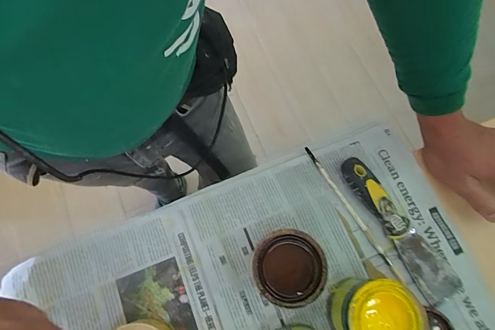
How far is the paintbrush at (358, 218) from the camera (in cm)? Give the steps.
Opposite edges: (306, 147), (406, 286)
Physical size across the view ≈ 21.4 cm
Size in the image = √((406 - 306)² + (286 - 147)²) = 171 px
Focal length ≈ 320 px
Depth = focal length · physical size / size in the image = 320 · 21.4 / 171 = 40.0 cm
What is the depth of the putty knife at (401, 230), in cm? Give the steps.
Opposite edges: (345, 159), (450, 297)
Physical size across the view ≈ 20.8 cm
Size in the image = √((450 - 345)² + (297 - 159)²) = 173 px
Depth = focal length · physical size / size in the image = 320 · 20.8 / 173 = 38.5 cm
